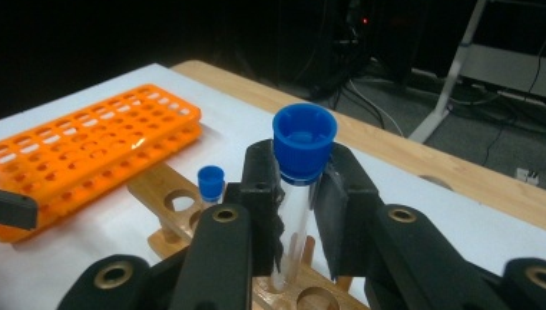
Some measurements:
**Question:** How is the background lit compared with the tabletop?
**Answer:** It is much darker

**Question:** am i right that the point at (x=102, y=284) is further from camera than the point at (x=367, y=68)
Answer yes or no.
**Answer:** No

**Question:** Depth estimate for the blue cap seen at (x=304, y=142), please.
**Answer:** About 0.08 metres

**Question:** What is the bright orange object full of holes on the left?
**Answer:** It is a plastic test tube rack.

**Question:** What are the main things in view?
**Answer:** Capped tubes, two kinds of rack, a table and a black gripper

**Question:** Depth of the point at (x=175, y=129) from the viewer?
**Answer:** About 0.37 metres

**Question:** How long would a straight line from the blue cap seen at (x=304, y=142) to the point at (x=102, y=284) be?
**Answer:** About 0.05 metres

